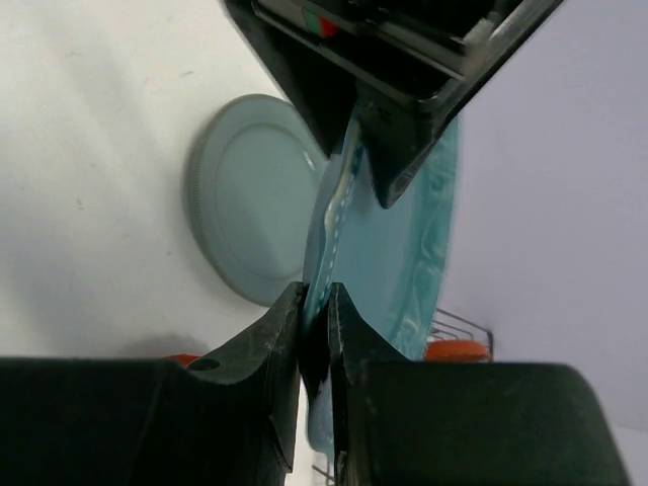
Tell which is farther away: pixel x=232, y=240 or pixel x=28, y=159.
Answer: Pixel x=232, y=240
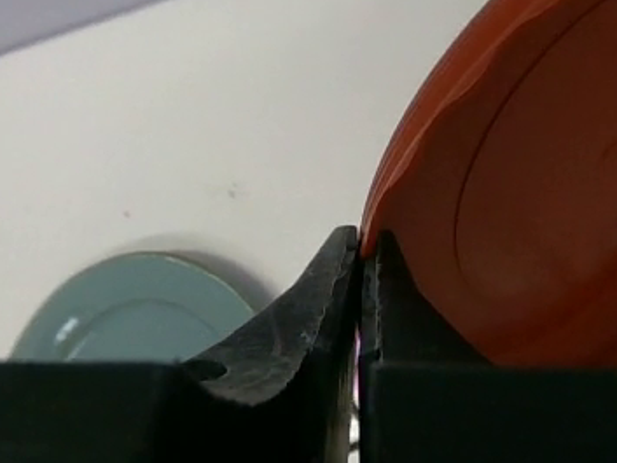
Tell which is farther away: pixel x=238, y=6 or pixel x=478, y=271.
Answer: Pixel x=238, y=6
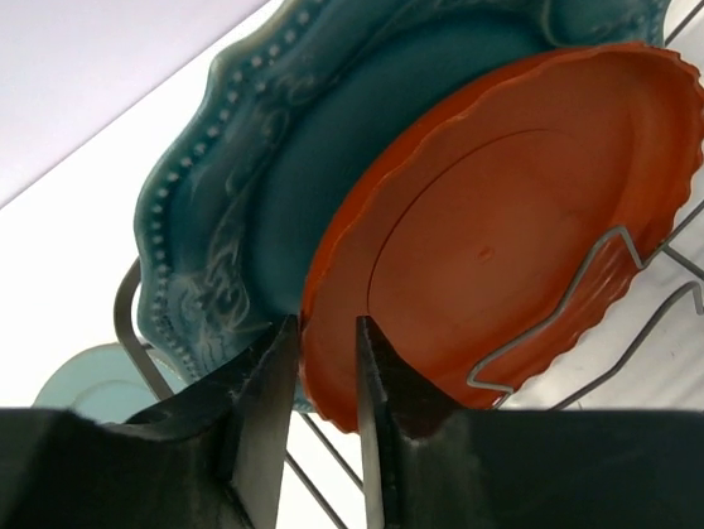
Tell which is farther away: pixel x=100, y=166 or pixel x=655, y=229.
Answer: Pixel x=100, y=166
